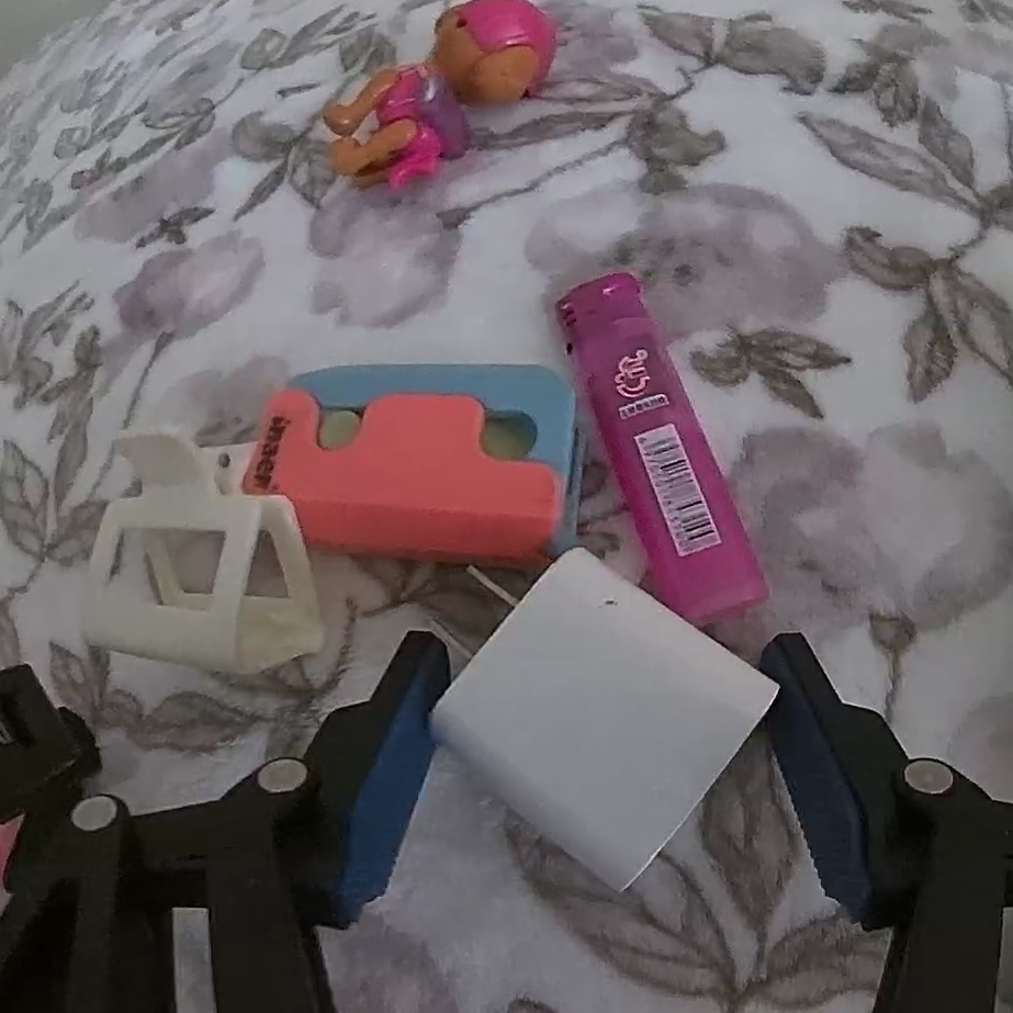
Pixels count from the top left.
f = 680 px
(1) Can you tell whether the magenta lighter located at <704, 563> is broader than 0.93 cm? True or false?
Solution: True
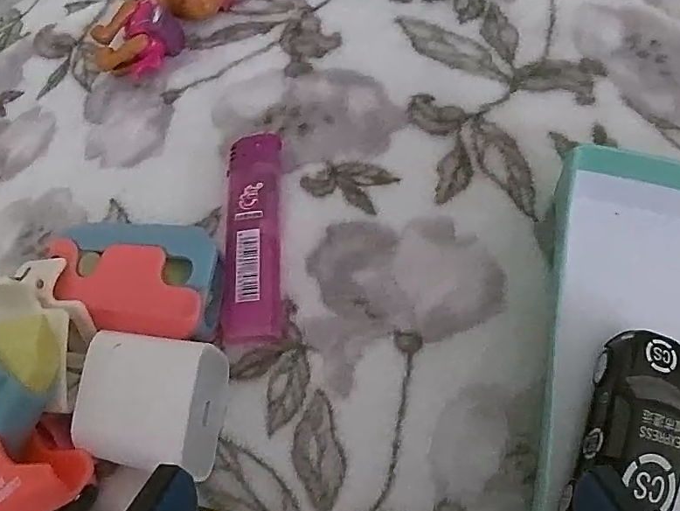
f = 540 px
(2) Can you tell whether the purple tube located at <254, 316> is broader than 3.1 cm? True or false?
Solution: False
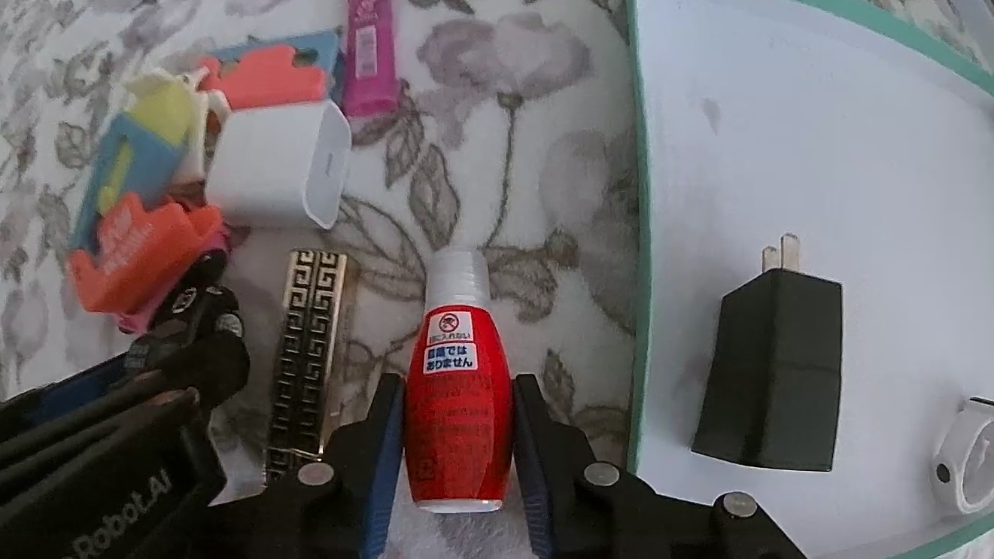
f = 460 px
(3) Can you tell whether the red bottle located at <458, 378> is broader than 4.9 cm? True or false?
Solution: False
